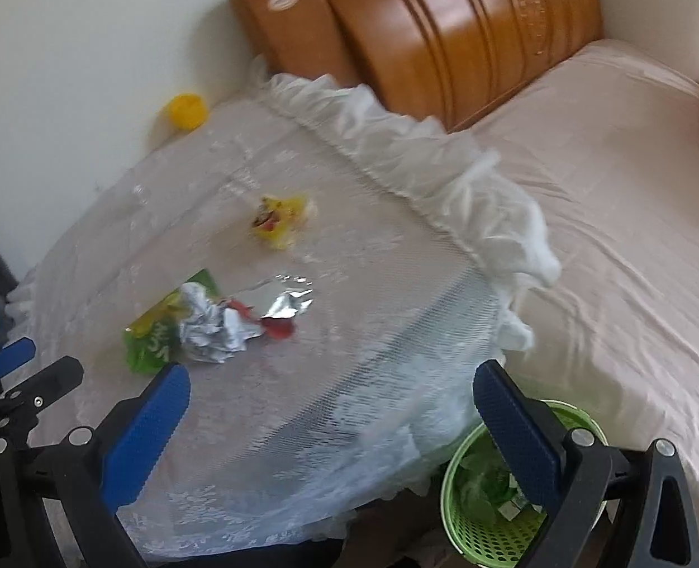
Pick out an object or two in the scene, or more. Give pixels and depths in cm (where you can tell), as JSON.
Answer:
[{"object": "green basket", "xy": [477, 520], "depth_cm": 50.5}, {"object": "bed", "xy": [639, 263]}]

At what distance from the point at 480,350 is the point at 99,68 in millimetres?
725

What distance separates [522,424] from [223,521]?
32.4 cm

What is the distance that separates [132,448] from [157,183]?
510mm

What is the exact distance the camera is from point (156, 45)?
43.6 cm

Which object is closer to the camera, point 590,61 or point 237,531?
point 237,531

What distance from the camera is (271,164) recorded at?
0.40m

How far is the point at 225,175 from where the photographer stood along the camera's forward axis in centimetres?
41.0

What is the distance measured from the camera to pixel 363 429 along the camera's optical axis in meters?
0.25

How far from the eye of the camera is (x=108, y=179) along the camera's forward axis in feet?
1.77

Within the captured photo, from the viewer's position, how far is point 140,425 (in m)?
0.08

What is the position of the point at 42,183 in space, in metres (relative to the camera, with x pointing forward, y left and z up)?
(0.449, 0.596, 0.190)

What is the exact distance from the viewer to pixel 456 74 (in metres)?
0.65

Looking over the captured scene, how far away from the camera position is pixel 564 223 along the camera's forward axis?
585mm

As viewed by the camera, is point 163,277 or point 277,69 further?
point 277,69

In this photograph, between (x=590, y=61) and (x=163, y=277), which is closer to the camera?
(x=163, y=277)

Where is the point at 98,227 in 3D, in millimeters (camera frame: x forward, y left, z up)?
(476, 433, 94)

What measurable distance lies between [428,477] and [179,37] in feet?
3.19
